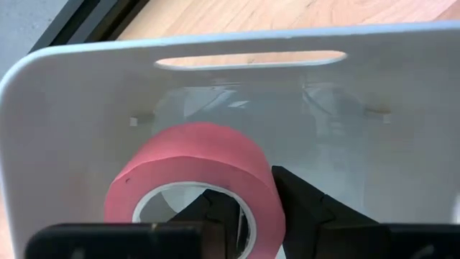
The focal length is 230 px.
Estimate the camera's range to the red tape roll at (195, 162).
7.2cm
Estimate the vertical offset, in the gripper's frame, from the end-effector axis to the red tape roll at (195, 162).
2.2cm up
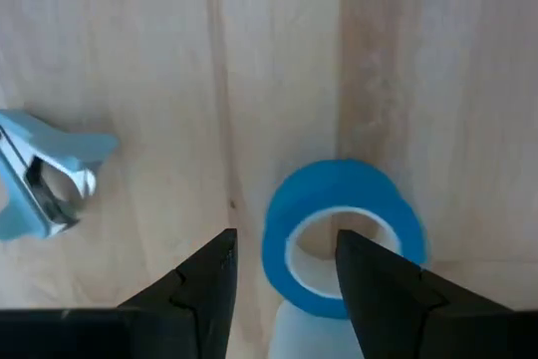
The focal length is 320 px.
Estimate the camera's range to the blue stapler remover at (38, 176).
13.7cm
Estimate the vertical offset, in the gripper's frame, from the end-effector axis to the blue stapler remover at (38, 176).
1.1cm up
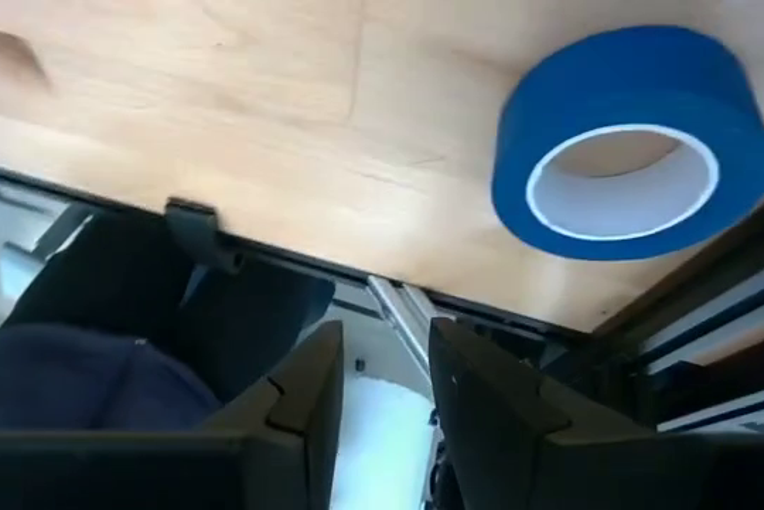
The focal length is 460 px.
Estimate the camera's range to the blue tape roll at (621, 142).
13.3cm
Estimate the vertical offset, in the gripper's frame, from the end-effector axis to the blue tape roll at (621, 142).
4.0cm up
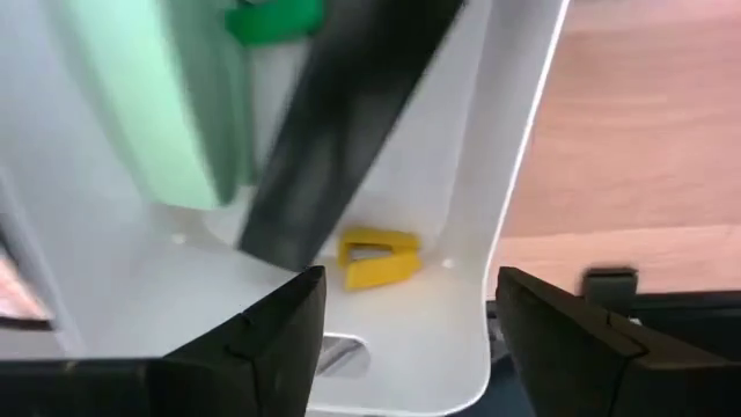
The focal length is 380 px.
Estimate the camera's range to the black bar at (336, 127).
12.1cm
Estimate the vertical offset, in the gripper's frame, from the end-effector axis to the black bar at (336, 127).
4.0cm up
